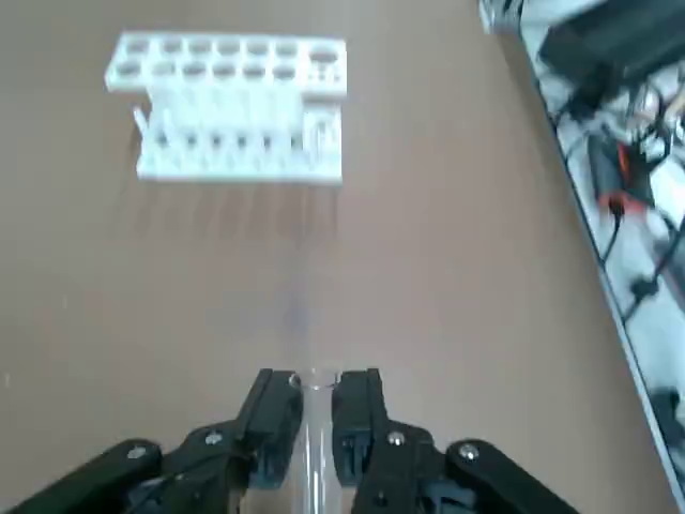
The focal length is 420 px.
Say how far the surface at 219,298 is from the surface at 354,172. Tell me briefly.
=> Around 20cm.
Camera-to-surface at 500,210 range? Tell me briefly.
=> 44cm.
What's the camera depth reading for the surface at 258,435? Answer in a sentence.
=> I'd estimate 11cm.
